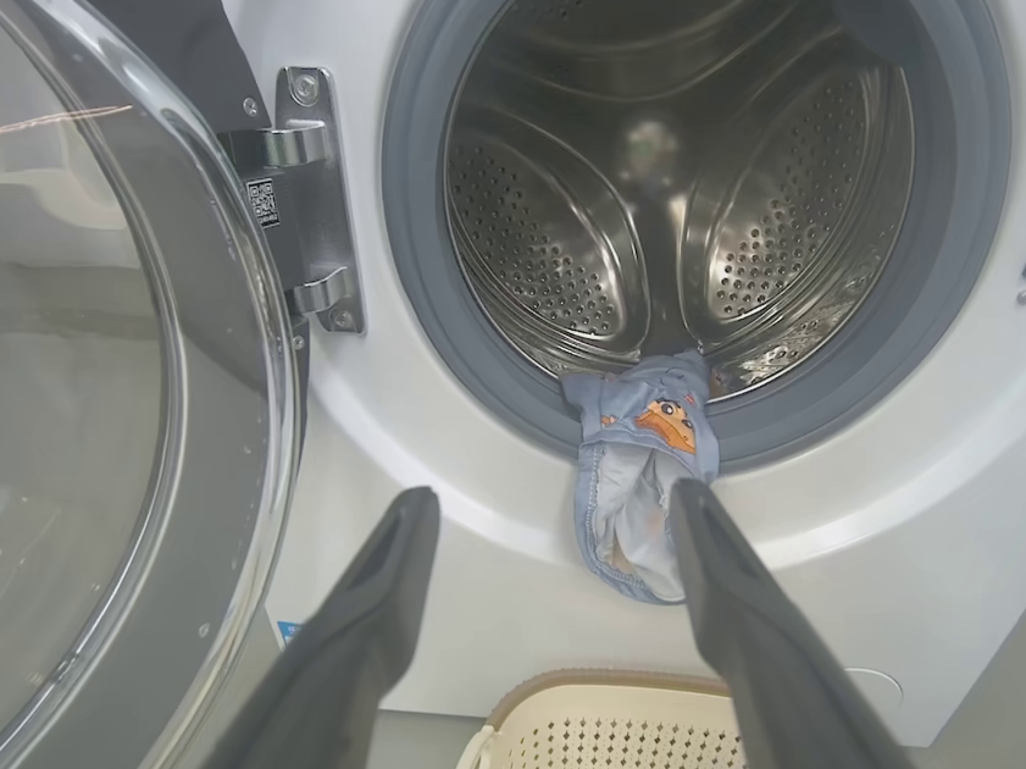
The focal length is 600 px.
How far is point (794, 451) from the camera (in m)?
0.407
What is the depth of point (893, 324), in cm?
36.0
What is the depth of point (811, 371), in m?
0.399
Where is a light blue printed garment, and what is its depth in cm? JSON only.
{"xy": [649, 443], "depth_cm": 37.8}
